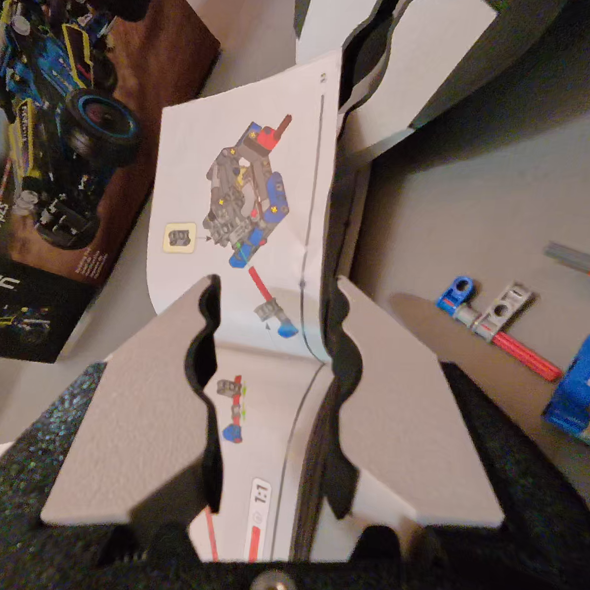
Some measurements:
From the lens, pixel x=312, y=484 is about 16.6 cm away.
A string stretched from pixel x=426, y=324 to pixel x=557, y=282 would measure 4.8 cm.
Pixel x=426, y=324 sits 16.9 cm from the camera.
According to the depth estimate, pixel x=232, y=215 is 18.1 cm from the camera.
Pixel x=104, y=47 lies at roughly 23.0 cm from the camera.
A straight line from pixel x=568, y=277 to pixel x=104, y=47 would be 25.8 cm long.
